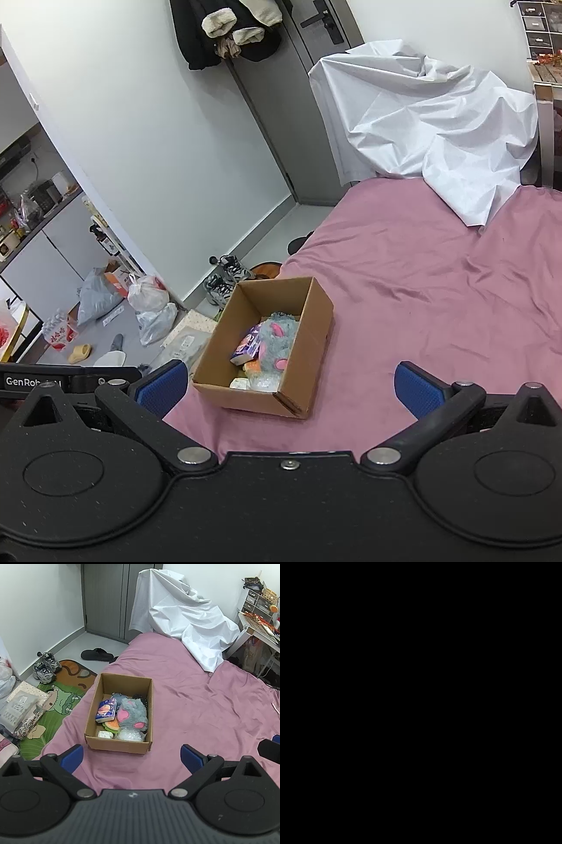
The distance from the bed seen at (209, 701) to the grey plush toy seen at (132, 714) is 305 mm.
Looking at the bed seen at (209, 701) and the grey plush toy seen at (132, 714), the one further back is the bed.
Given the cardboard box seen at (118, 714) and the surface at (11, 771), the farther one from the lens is the cardboard box seen at (118, 714).
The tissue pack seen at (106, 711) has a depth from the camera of 420 mm.
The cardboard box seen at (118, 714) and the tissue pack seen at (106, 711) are 36 mm apart.
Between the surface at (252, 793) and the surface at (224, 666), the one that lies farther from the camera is the surface at (224, 666).
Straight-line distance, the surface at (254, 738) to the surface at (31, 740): 1118 mm.
